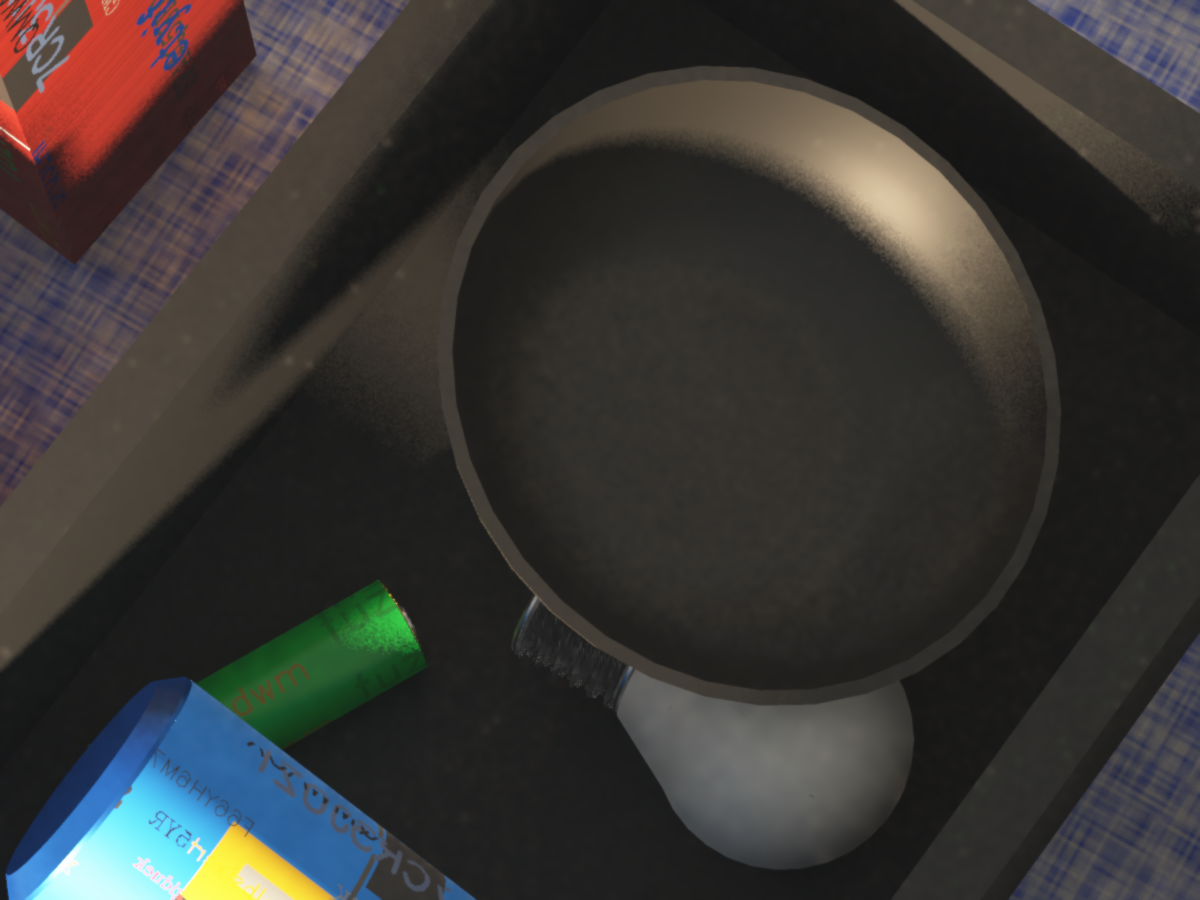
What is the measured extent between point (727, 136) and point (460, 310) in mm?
74

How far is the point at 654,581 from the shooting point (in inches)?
33.39

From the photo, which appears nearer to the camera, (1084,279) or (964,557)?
(964,557)

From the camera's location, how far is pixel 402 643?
87.9 cm

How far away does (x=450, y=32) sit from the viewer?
863 mm

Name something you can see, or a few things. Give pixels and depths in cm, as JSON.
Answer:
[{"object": "bowl", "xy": [749, 386], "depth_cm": 86.7}]

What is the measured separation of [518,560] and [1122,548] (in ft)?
0.519

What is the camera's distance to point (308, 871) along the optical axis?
77.1cm

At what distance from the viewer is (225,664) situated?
2.946ft

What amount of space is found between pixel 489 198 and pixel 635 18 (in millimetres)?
129

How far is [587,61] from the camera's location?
0.939m

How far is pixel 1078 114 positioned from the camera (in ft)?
2.814

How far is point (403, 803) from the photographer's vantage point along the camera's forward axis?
2.914 feet

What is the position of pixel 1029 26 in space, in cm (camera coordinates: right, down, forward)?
(8.7, -8.6, 86.1)

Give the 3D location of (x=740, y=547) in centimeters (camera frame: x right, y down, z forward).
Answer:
(2.8, 2.0, 85.7)

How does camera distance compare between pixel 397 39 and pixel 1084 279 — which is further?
pixel 1084 279

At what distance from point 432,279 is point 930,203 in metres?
0.120
